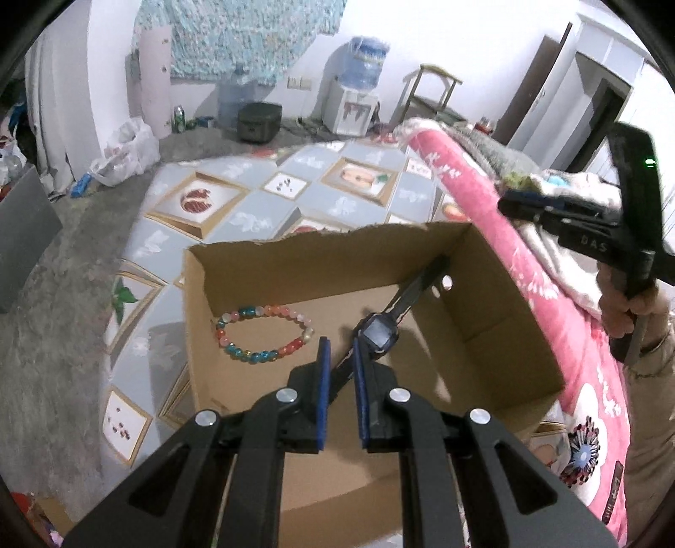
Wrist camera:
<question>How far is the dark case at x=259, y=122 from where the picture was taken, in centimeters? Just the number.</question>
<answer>123.2</answer>
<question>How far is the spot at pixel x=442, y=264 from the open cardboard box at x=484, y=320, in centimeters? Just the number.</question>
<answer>9.0</answer>
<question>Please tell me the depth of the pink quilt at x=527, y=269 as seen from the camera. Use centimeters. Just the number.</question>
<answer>39.6</answer>
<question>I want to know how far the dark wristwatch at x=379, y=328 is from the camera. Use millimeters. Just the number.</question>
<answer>276</answer>
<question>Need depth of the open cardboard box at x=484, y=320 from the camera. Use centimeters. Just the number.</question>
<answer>27.4</answer>
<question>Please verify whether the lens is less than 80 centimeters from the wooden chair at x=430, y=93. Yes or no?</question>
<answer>no</answer>
